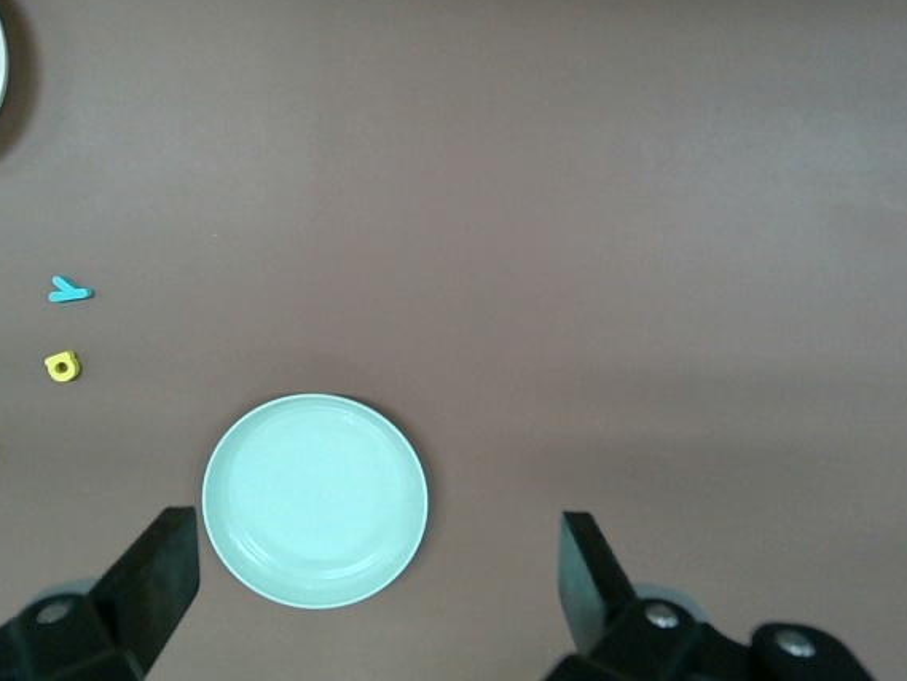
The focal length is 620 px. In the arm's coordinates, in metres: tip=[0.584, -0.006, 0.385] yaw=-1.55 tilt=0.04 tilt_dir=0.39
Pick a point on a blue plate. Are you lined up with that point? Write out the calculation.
Blue plate: at (316, 490)
Spot straight below the gripper: (415, 334)
Offset right in the picture ≈ -0.092 m
Offset up in the picture ≈ -0.141 m
Picture right, in the arm's axes = (cos(yaw), sin(yaw)) = (cos(-1.55), sin(-1.55)) = (0.021, -1.000)
Picture up, in the arm's axes = (-sin(yaw), cos(yaw)) = (1.000, 0.021)
Move = offset right · picture right + offset up · picture up = -0.092 · (0.021, -1.000) + (-0.141) · (1.000, 0.021) = (-0.143, 0.089) m
Target = tip + move = (0.584, -0.006) + (-0.143, 0.089) = (0.441, 0.083) m
Distance to move = √((-0.143)² + 0.089²) = 0.168 m
Lined up (within 0.02 m)? 0.168 ≥ 0.02, so no
